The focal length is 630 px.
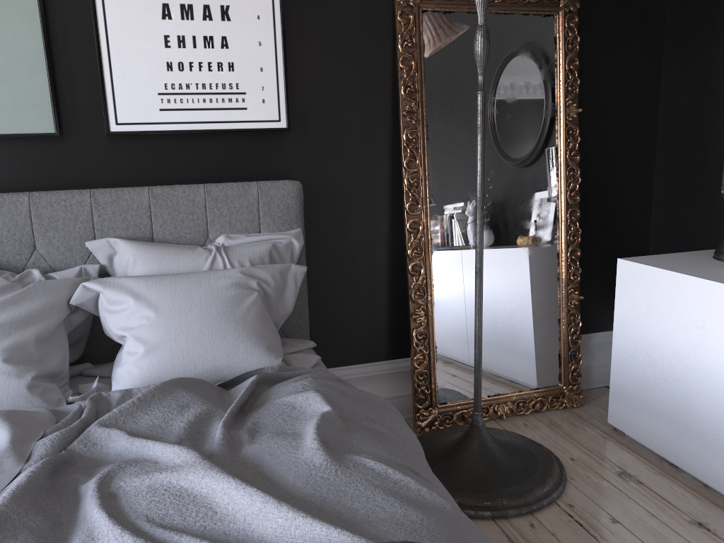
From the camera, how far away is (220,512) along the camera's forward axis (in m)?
1.35

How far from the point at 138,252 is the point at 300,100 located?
1027 mm

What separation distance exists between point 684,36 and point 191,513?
3.35 meters

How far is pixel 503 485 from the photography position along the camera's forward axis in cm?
257

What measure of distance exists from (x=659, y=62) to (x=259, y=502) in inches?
129

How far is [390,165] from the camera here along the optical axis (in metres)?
3.11

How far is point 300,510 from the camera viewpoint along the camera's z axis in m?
1.29

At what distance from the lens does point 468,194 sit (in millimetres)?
3138

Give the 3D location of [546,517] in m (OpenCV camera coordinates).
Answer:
(0.72, 0.92, 2.45)

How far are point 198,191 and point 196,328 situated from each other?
0.76 metres

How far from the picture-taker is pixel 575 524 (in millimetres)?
2406

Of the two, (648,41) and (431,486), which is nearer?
(431,486)

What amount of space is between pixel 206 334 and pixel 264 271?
0.38m

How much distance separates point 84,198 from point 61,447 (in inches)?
51.4

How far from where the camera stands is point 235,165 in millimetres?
2888

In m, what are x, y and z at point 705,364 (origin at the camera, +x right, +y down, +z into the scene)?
(1.38, 0.32, 2.53)

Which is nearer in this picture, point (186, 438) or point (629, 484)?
point (186, 438)

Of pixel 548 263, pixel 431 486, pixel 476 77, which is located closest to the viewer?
pixel 431 486

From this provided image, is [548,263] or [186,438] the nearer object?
[186,438]

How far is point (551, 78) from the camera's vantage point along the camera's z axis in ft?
10.5

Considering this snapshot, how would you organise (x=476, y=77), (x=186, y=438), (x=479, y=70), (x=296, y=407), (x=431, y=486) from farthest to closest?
(x=476, y=77), (x=479, y=70), (x=296, y=407), (x=186, y=438), (x=431, y=486)

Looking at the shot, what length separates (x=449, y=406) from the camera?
3.23 metres

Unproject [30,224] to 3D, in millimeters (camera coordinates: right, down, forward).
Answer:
(-1343, -241, 2535)
